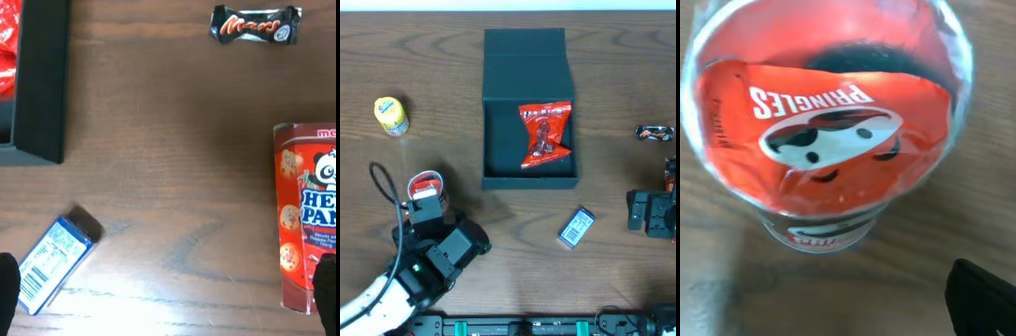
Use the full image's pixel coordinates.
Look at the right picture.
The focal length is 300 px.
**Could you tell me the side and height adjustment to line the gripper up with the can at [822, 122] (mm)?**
Shift it 5 mm right and 52 mm up.

